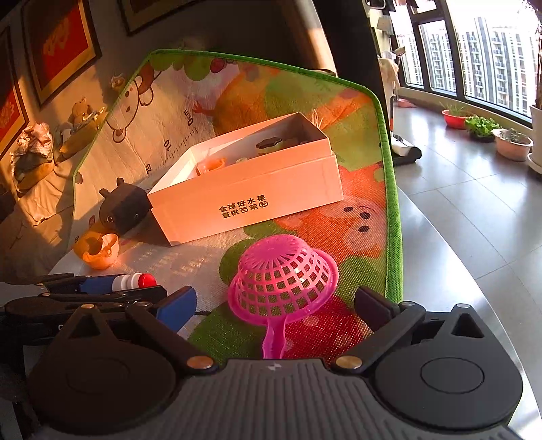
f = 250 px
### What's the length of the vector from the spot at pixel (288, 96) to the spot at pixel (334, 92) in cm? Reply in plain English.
Straight-line distance, the spot at pixel (288, 96) to the spot at pixel (334, 92): 9.1 centimetres.

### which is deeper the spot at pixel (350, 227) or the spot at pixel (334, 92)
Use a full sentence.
When the spot at pixel (350, 227) and the spot at pixel (334, 92) are compared by camera distance, the farther is the spot at pixel (334, 92).

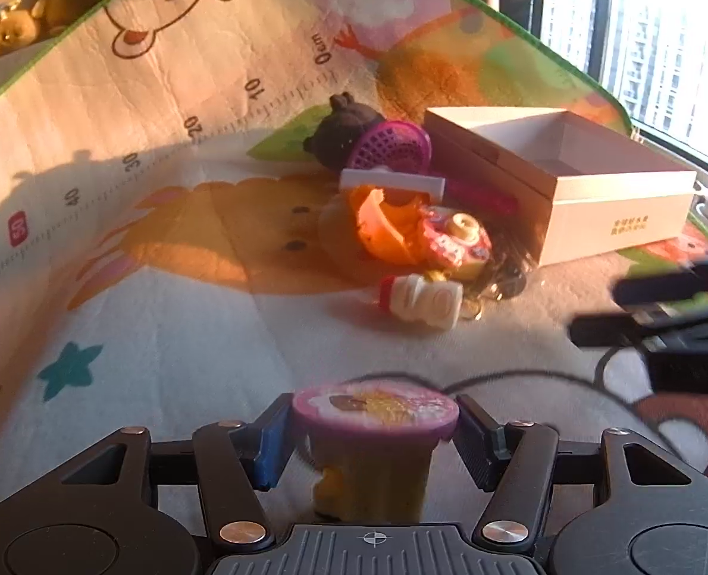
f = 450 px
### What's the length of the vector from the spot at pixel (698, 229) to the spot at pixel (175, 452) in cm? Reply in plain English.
Straight-line distance, the spot at pixel (698, 229) to the spot at pixel (175, 452): 48.7 centimetres.

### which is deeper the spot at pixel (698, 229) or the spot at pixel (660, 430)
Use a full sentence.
When the spot at pixel (698, 229) and the spot at pixel (660, 430) are compared by camera distance, the farther is the spot at pixel (698, 229).

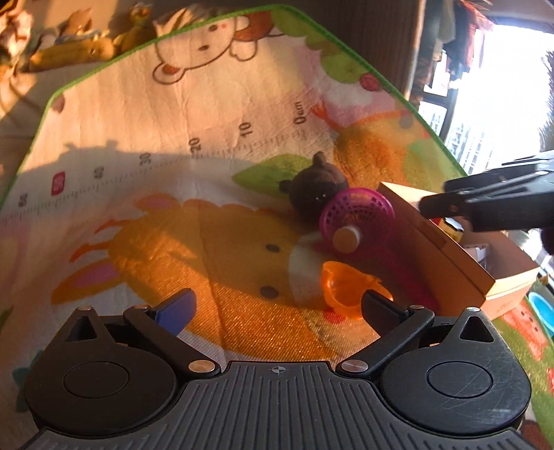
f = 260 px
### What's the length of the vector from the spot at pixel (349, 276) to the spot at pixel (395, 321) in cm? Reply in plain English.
Straight-line distance, the spot at pixel (349, 276) to the spot at pixel (395, 321): 9.1 centimetres.

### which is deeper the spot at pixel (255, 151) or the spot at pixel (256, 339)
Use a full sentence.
When the spot at pixel (255, 151) and the spot at pixel (256, 339) are compared by camera distance, the farther is the spot at pixel (255, 151).

